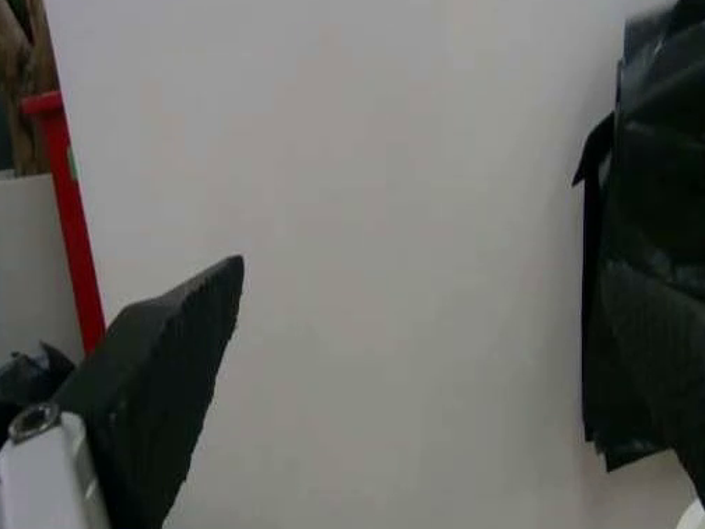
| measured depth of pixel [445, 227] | 527 mm |
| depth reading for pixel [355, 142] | 528 mm |
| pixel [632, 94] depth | 414 mm |
